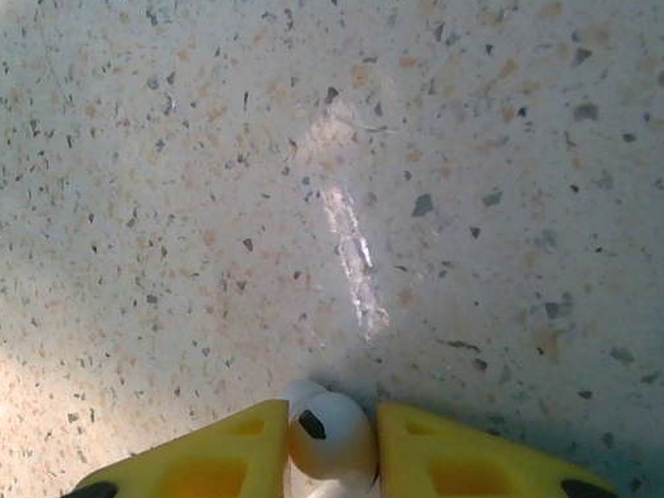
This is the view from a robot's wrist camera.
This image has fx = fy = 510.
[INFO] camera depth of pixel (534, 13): 3.0 in
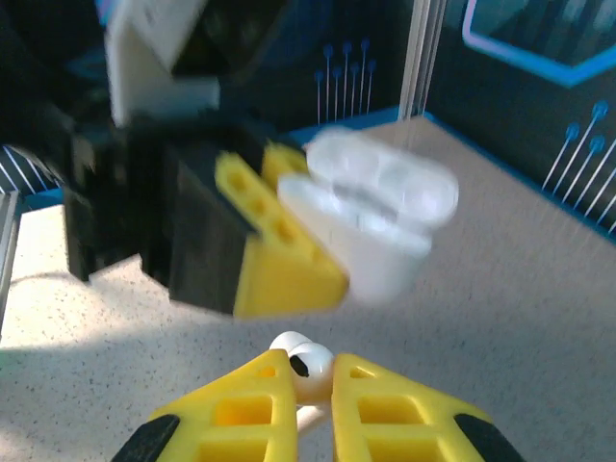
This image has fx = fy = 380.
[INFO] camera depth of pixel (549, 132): 21.6 in
